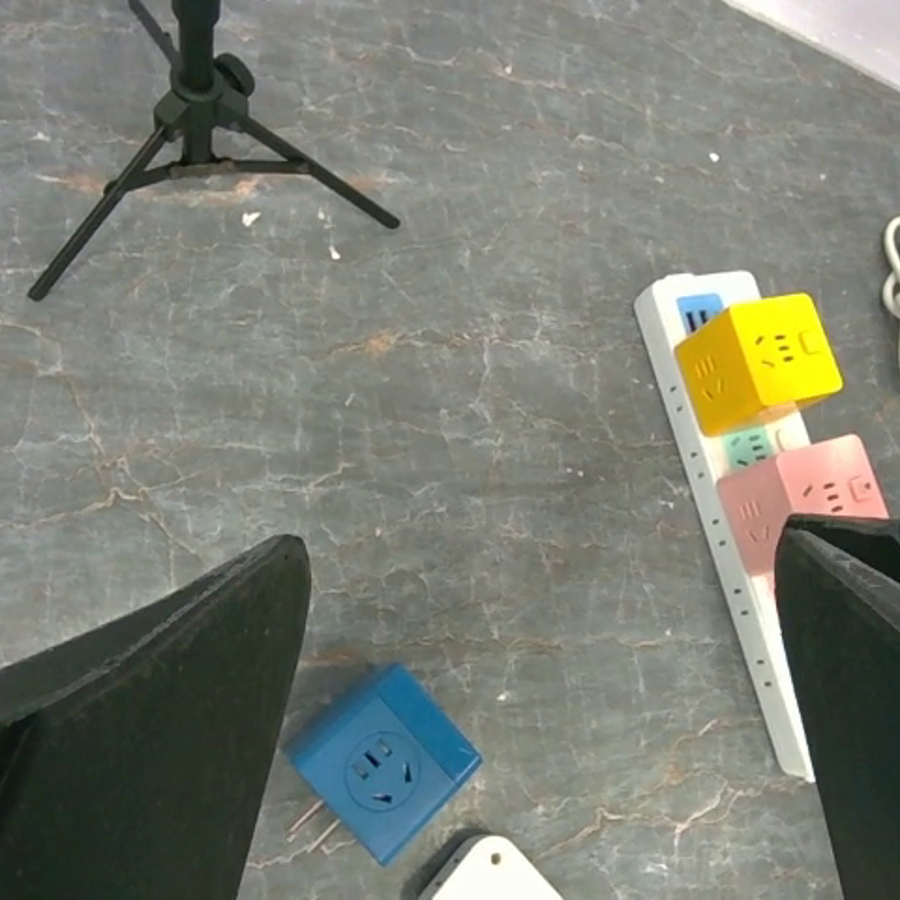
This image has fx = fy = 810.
Answer: to be horizontally centred in the photo, the pink cube at (x=814, y=479) moves left.
The direction the white power strip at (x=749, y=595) must move sideways to be horizontally centred in the image is left.
